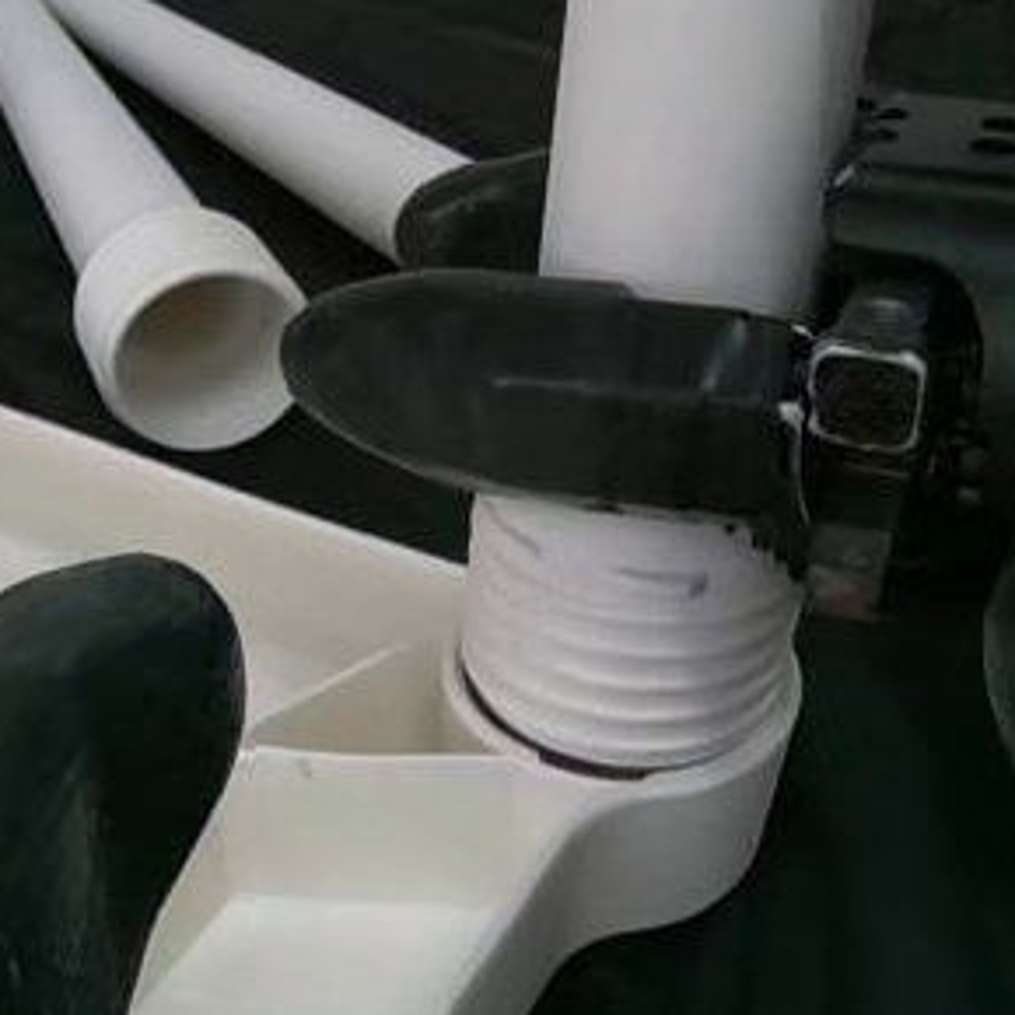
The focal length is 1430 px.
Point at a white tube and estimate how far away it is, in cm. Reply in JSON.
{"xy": [334, 152], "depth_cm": 42.2}
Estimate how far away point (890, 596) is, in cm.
16.4
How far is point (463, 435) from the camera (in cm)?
17.2
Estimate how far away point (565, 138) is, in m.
0.173
